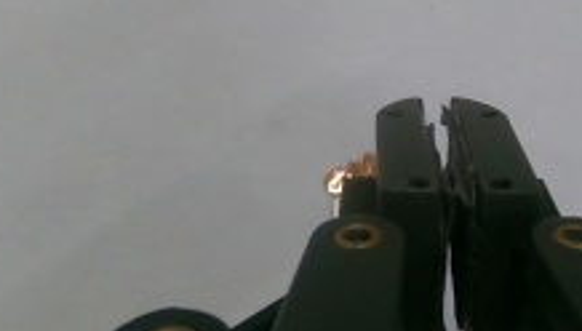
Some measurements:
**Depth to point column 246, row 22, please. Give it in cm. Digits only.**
16.9

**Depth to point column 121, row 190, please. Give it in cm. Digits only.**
15.3

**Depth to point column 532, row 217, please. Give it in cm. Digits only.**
7.9

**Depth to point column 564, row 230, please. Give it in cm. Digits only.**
7.3

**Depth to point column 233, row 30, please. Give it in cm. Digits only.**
16.9

